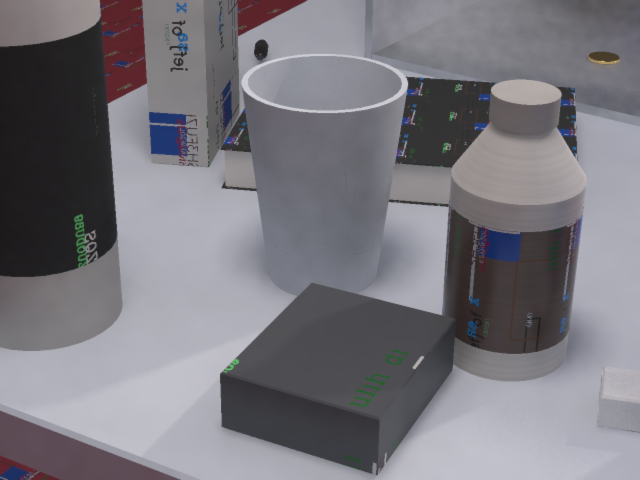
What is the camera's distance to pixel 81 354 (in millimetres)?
587

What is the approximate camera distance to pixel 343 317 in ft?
1.845

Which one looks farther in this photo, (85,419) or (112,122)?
(112,122)

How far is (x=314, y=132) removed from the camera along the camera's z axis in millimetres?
579

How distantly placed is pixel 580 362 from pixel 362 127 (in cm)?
15.0

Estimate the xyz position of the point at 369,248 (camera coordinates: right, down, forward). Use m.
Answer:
(0.025, 0.004, 0.628)

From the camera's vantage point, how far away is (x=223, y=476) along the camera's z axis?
0.508 meters

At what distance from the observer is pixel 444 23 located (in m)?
1.010

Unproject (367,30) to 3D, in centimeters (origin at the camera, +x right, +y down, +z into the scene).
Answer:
(3.6, -15.7, 93.7)

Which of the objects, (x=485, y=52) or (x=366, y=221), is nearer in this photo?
(x=366, y=221)

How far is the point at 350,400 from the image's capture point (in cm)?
50.5

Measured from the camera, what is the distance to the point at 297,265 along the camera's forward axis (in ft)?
2.050

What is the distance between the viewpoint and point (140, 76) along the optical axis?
9.285 ft

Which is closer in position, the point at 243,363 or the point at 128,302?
the point at 243,363

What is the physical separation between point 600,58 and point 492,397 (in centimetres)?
44.7

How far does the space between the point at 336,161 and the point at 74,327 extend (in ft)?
0.480

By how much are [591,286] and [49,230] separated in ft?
0.910
